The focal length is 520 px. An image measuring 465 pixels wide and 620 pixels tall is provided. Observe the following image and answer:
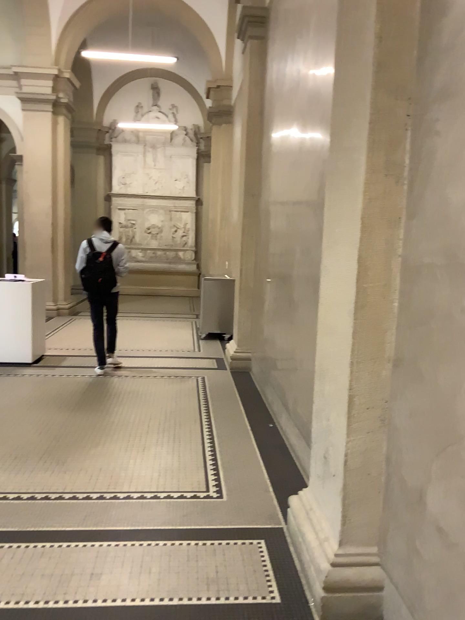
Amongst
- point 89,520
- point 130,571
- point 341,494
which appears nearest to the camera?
point 341,494

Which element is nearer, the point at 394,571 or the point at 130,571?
the point at 394,571

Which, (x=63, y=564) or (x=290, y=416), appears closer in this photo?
(x=63, y=564)

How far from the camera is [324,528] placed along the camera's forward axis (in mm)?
2318

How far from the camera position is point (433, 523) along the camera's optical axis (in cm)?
171

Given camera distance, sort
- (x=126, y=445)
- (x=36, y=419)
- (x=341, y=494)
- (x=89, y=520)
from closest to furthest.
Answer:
(x=341, y=494) < (x=89, y=520) < (x=126, y=445) < (x=36, y=419)

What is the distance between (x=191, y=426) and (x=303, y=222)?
192 centimetres

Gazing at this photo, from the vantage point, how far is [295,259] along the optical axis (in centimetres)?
391

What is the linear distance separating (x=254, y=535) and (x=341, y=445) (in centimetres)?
91

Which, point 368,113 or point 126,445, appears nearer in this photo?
point 368,113

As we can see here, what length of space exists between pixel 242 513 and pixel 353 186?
192cm

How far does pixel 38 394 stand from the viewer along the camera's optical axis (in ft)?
16.0

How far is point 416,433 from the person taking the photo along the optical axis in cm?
185

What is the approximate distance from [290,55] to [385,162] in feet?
8.07

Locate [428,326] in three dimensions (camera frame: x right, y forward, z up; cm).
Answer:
(67, 178, -6)

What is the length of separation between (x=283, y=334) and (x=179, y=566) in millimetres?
2334

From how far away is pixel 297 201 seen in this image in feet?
12.6

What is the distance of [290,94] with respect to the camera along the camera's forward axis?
158 inches

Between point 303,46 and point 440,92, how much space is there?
230 centimetres

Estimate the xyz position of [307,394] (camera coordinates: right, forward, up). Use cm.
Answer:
(49, 343, -58)

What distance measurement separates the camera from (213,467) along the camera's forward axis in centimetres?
356

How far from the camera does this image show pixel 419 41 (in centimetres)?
193

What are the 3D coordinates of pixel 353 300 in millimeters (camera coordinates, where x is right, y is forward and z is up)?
(487, 2094, 32)
